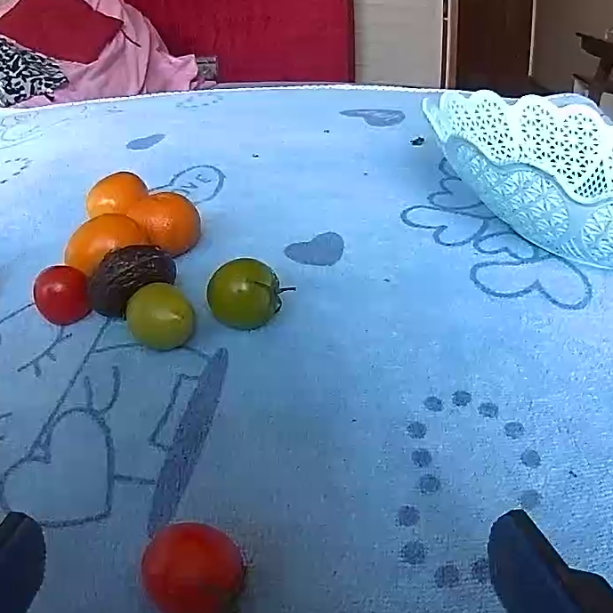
Do you think the red tomato near x=190, y=569 or the green tomato near x=161, y=317 is closer to the camera? Answer in a sentence. -> The red tomato is nearer.
How wide do my fingers need to spread to hold the green tomato near x=161, y=317? Tell me briefly. -> About 1.1 inches.
